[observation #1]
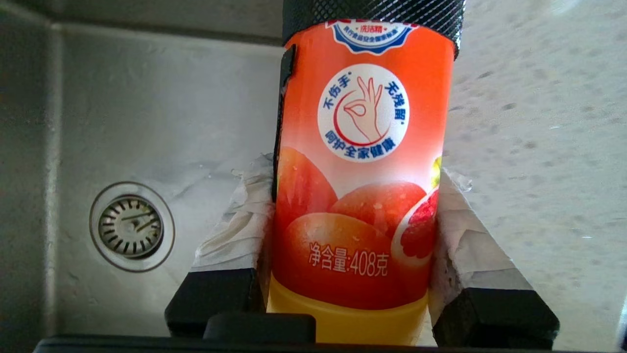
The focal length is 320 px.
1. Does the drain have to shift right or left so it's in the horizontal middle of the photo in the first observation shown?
right
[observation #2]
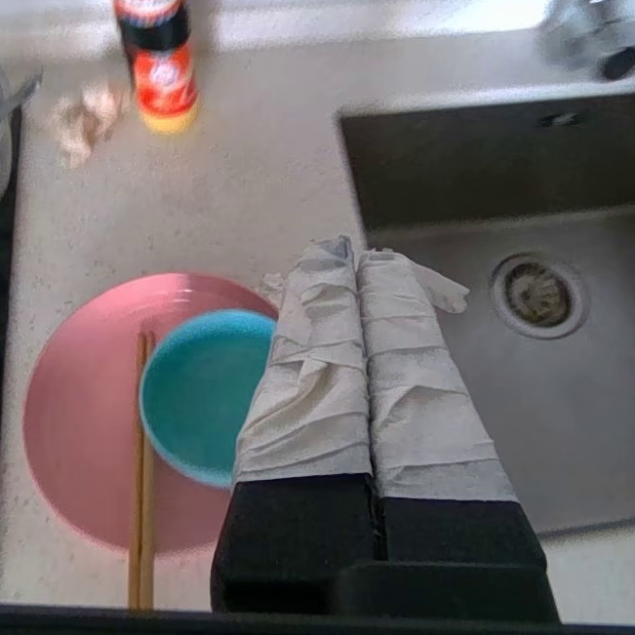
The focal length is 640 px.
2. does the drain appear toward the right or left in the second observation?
right
